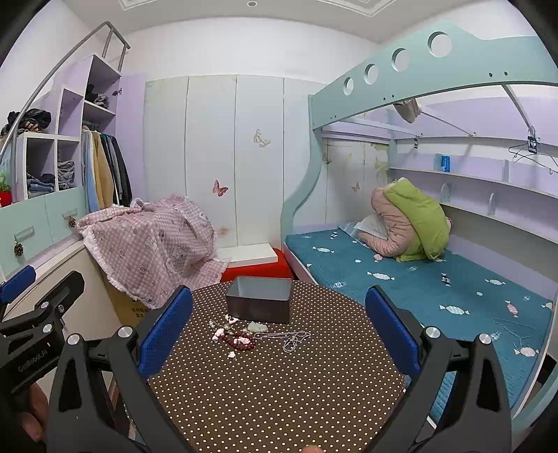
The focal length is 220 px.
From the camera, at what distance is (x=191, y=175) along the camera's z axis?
5.085 feet

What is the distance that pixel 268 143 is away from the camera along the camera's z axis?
1.641 meters

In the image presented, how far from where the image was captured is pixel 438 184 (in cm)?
137.7

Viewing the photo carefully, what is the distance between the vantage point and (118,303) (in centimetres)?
94.2

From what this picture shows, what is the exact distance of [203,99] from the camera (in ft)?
4.621

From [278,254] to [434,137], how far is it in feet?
5.579

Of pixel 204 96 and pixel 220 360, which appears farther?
pixel 204 96

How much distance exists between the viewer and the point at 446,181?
129.4cm

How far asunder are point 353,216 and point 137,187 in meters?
1.921

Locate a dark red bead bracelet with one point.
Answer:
(240, 341)

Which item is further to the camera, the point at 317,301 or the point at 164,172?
the point at 164,172

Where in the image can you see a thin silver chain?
(289, 338)

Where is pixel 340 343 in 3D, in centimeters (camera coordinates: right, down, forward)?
(12.5, 23.7, 37.8)

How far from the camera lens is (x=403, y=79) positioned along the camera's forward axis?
2.084 ft

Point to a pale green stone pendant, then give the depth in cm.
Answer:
[257, 327], 42.9 cm

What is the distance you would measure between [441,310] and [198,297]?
103.7 centimetres

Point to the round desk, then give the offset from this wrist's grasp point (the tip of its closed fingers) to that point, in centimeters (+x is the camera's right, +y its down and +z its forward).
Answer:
(279, 390), offset (0.0, 23.0, 14.7)

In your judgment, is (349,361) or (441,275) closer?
(349,361)

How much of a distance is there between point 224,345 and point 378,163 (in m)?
2.097

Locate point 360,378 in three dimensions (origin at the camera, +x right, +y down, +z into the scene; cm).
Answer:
(13.9, 26.0, 28.2)

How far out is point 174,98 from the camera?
133.9 cm
